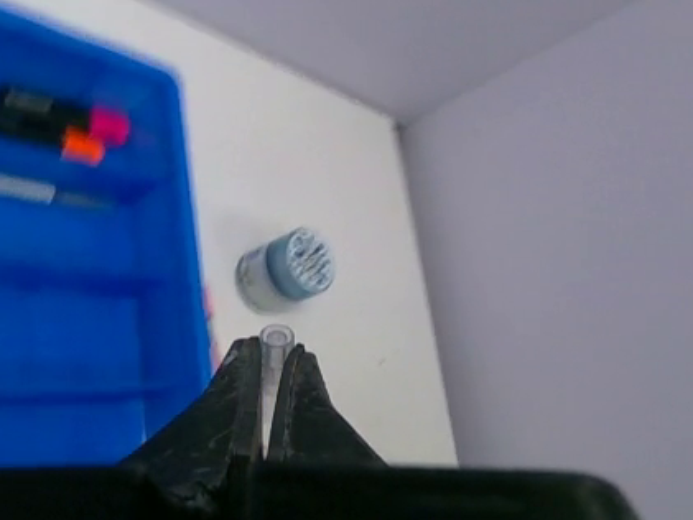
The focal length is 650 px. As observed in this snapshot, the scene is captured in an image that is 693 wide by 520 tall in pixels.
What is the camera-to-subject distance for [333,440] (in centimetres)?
8.8

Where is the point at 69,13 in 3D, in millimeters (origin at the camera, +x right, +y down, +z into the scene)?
(-247, -220, 570)

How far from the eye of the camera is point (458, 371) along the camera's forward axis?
88.6 centimetres

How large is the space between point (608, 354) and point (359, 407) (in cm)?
30.3

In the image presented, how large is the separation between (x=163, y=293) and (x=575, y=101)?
1.953 ft

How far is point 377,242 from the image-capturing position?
83.0cm

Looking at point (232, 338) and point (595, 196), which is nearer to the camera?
point (232, 338)

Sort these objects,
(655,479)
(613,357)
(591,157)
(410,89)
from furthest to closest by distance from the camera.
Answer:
(410,89)
(591,157)
(613,357)
(655,479)

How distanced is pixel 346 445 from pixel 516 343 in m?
0.789

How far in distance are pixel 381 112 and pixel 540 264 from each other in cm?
31.2

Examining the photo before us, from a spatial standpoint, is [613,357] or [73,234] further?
[613,357]

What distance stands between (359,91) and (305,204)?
0.230 metres

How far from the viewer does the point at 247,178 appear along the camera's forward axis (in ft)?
2.231

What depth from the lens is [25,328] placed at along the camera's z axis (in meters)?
0.443

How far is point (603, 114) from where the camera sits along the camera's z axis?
2.672 ft

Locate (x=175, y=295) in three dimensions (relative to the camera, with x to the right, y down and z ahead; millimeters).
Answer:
(-130, 27, 481)

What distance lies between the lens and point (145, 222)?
522mm

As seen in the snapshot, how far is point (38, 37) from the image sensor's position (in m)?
0.442

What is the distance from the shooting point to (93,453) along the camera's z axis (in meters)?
0.451

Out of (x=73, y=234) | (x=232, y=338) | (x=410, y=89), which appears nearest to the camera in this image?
(x=73, y=234)

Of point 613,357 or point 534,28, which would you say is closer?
point 613,357

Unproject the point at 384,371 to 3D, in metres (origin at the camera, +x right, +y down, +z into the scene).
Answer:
(0.043, 0.129, 0.752)

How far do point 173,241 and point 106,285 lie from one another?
0.061 metres
